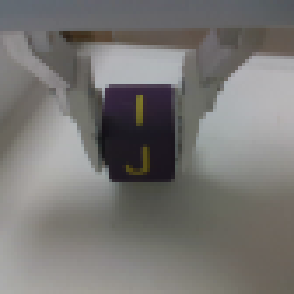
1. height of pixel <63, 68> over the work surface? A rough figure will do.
Measured up from the work surface, pixel <63, 68> is at 3 in.
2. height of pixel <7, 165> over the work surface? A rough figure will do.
Measured up from the work surface, pixel <7, 165> is at 0 in.
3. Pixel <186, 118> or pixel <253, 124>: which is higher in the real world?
Of pixel <186, 118> and pixel <253, 124>, pixel <186, 118> is higher.
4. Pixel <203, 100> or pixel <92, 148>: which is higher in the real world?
Of pixel <203, 100> and pixel <92, 148>, pixel <203, 100> is higher.
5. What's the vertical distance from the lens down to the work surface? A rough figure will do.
The lens's height over the work surface is 6 in.
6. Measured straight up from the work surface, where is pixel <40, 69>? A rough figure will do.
Measured up from the work surface, pixel <40, 69> is at 3 in.
